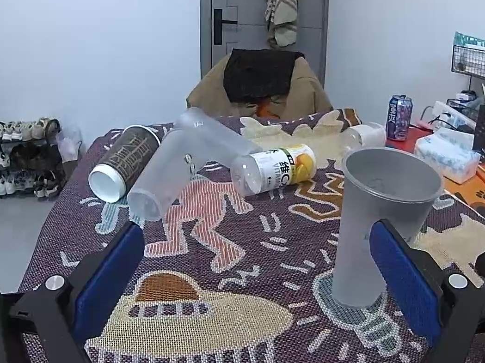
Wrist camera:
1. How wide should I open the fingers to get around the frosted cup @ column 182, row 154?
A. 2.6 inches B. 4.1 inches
A.
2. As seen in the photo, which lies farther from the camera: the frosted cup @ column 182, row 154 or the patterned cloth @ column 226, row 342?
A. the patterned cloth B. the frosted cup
B.
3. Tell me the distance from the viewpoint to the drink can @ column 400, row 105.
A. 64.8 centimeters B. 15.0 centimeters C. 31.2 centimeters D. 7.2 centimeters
A.
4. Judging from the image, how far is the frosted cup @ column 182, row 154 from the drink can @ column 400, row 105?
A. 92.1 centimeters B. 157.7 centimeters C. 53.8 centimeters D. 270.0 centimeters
C.
